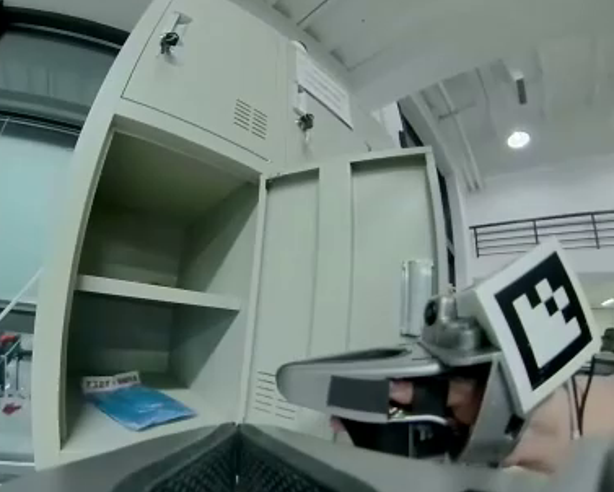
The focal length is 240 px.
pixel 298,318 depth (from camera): 33.0 cm
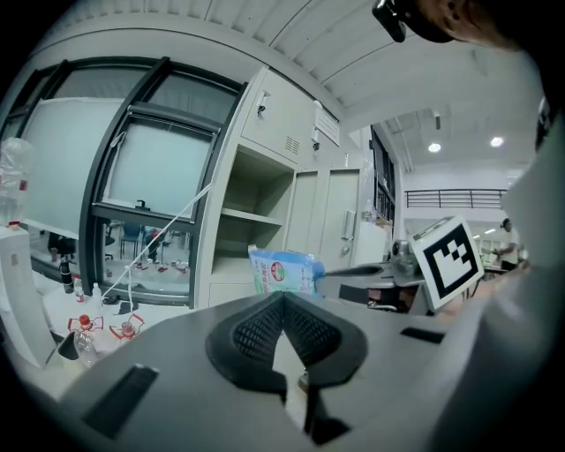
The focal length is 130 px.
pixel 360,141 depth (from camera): 190.1 cm
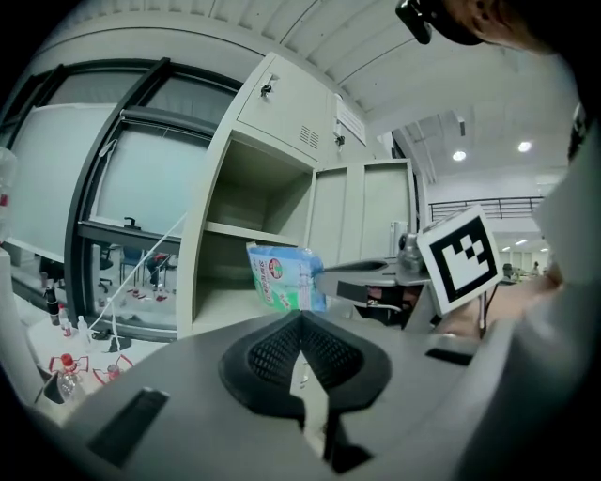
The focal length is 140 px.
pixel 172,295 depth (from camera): 81.9 cm
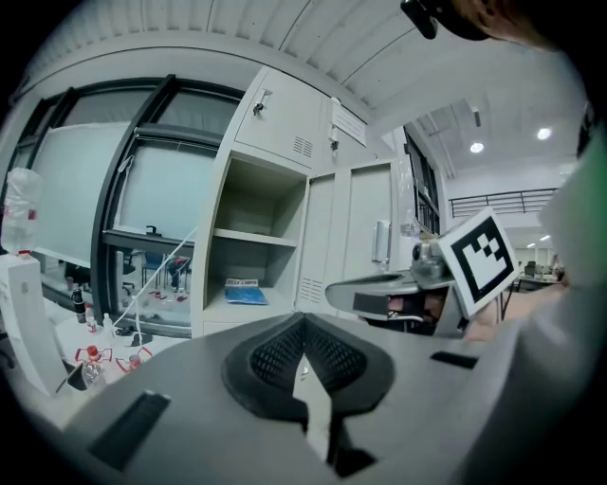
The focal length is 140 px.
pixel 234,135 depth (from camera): 32.2 cm
